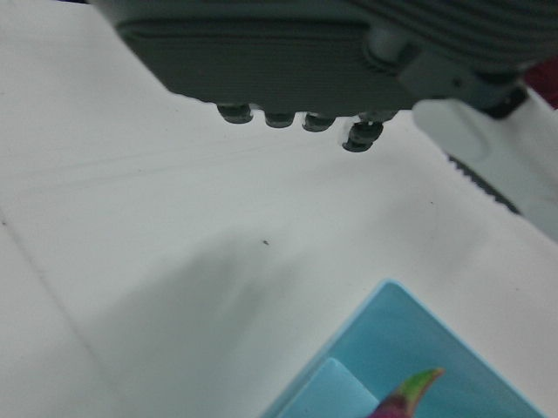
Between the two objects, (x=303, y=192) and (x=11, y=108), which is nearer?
(x=11, y=108)

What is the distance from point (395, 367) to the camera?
13.08 inches

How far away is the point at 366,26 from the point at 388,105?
0.029 m

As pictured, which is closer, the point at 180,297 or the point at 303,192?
the point at 180,297

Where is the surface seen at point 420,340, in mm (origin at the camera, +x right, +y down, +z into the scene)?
(108, 103, 311)

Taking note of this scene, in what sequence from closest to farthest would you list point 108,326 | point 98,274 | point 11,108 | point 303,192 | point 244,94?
point 244,94 < point 108,326 < point 98,274 < point 11,108 < point 303,192

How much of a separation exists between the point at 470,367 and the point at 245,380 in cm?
16.9

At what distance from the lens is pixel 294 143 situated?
64.2 centimetres

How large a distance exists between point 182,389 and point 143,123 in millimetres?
336

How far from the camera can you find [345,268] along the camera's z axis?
47.3 centimetres

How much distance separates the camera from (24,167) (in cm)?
37.6

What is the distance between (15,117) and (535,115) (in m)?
0.473

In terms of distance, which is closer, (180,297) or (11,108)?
(180,297)

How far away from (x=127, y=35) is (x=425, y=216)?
2.068 ft

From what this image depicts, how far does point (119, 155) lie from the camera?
1.460 ft

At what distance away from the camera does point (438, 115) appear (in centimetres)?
9.3

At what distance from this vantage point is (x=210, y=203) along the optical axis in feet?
1.489

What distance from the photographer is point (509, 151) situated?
0.090m

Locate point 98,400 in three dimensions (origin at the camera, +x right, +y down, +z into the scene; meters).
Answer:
(-0.121, 0.128, 0.266)

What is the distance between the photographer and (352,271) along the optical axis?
0.476 metres

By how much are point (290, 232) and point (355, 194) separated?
172 millimetres

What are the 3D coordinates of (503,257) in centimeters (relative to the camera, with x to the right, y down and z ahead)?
(37.4, 8.4, 67.5)

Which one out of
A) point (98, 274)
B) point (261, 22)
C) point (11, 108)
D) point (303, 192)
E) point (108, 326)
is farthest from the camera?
point (303, 192)
